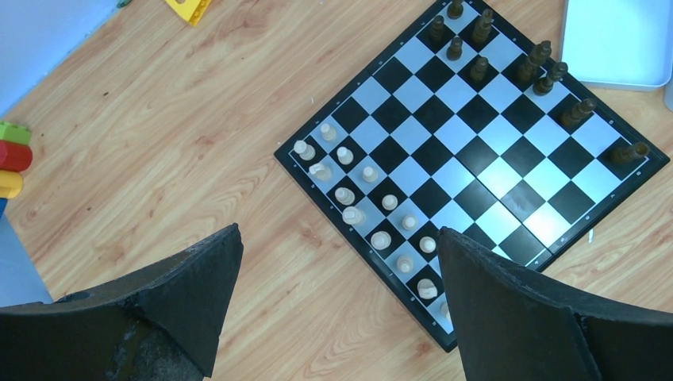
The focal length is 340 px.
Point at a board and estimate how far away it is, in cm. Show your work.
Pixel: (498, 175)
Edge pixels: (380, 54), (558, 257)
Span in pixels = sqrt((558 - 380)^2 + (257 - 54)^2) = 270 px
Real span ≈ 28.0 cm
Depth = focal length * real span / span in pixels = 340 * 28.0 / 270 = 35.3 cm
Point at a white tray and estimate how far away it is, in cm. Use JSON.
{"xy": [617, 31], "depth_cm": 35.6}
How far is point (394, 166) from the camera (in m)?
0.37
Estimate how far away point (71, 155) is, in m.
0.46
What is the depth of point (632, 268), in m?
0.33
